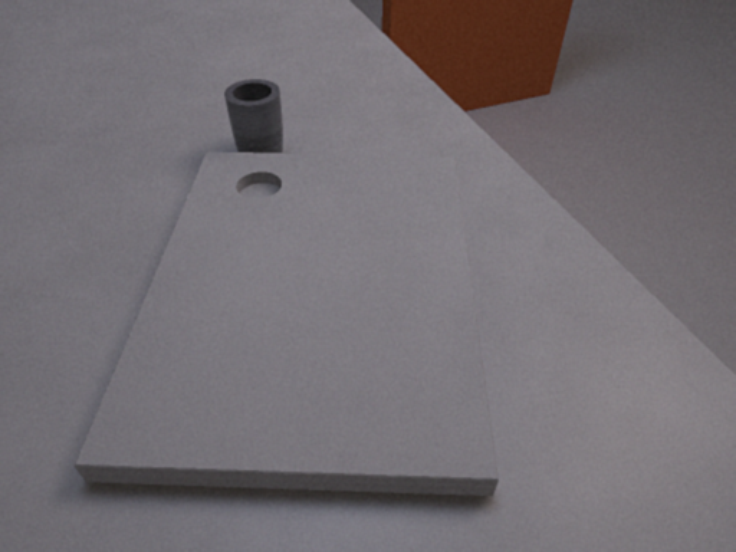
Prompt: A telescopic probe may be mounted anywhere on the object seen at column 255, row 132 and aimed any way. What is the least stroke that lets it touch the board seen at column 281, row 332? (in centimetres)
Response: 0.8

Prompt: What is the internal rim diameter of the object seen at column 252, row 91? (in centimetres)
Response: 2.3

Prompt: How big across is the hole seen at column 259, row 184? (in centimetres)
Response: 2.5

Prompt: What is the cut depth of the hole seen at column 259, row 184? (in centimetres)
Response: 0.8

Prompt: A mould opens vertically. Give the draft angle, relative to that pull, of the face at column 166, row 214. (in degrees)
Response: 90

